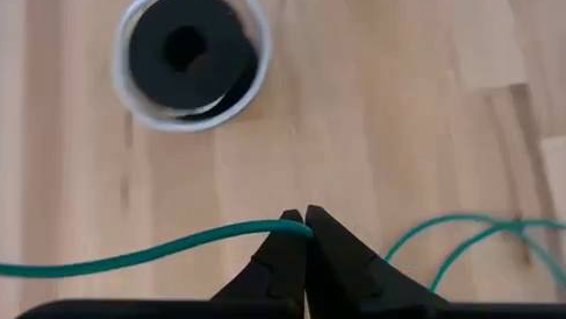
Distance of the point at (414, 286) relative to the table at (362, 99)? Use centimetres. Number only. 16.4
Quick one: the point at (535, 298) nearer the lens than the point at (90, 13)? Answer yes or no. yes
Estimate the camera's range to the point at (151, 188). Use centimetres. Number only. 22.3
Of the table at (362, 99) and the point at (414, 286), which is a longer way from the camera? table at (362, 99)
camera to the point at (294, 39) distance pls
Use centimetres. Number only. 22.6
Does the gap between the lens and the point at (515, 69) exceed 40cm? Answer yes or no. no
